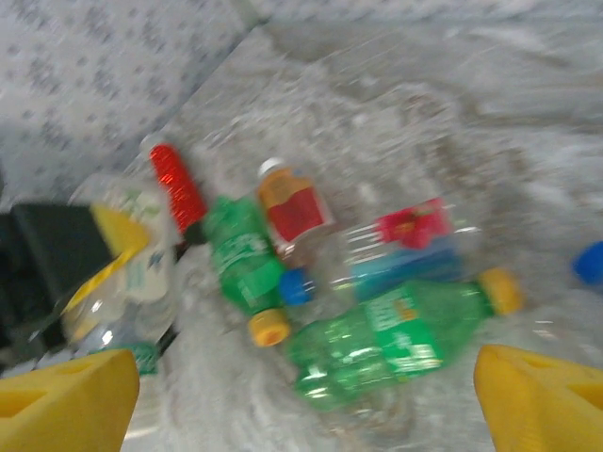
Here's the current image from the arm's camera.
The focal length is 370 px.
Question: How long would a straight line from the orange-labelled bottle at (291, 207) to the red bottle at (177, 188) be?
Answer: 20.0 centimetres.

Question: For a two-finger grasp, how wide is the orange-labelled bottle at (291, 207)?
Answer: 5.3 centimetres.

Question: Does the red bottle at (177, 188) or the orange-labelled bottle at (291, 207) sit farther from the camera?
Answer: The red bottle.

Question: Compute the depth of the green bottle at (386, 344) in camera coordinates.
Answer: 22.9 centimetres.

